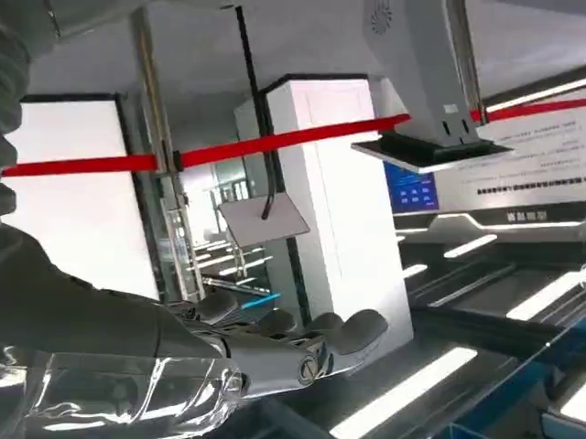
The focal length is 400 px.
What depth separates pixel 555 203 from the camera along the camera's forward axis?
20.899ft

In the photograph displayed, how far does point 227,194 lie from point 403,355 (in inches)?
95.82

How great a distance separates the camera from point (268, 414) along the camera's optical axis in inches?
131.27

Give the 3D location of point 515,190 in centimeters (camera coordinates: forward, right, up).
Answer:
(681.4, 378.4, 49.3)

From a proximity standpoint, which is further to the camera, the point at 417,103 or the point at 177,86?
the point at 177,86

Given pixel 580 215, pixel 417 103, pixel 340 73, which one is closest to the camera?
pixel 417 103

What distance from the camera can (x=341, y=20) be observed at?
2.61 meters

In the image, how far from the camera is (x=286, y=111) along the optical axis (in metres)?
3.57

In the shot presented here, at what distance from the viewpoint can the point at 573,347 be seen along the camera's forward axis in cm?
305.8

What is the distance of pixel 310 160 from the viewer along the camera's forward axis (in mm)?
3493

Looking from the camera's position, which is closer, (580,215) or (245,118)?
(245,118)

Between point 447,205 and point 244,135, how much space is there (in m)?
4.96

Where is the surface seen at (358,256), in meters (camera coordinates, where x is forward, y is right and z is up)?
(3.738, 0.611, -0.348)

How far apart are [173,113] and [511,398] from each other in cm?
348.4

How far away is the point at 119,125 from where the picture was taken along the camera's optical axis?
3121 millimetres

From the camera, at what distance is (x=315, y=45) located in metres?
2.94

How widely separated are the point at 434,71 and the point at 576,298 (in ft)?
11.94

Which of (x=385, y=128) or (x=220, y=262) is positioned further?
(x=220, y=262)

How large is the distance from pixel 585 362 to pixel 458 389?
1006 millimetres

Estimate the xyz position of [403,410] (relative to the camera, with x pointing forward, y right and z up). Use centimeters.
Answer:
(275.7, 76.8, -133.3)

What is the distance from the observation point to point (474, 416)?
2.33 metres

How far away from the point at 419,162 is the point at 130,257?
2.52 meters

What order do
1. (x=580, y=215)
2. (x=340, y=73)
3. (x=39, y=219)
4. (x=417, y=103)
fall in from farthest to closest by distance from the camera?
1. (x=580, y=215)
2. (x=340, y=73)
3. (x=39, y=219)
4. (x=417, y=103)
